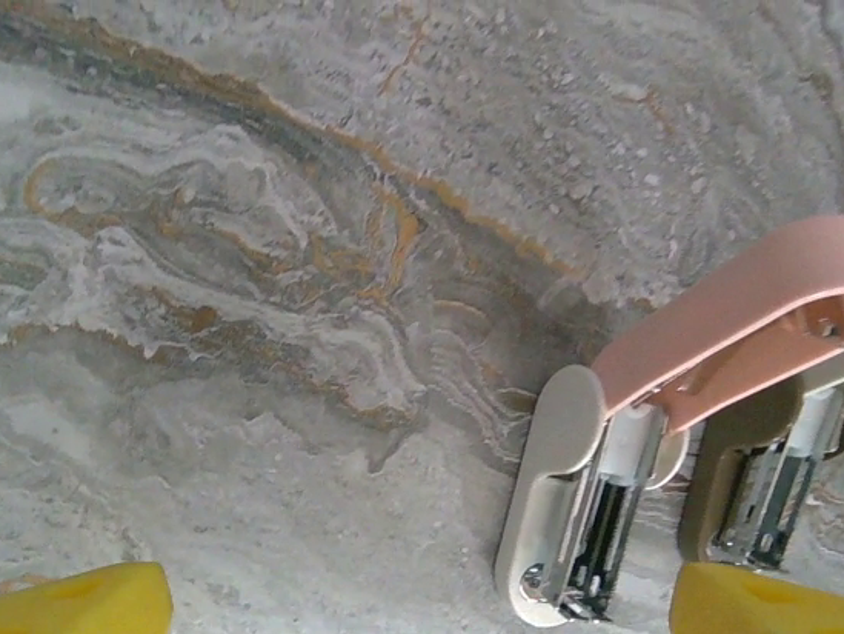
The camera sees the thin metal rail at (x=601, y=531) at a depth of 143 mm.
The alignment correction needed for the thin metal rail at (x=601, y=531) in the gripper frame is 43 mm right and 25 mm down.
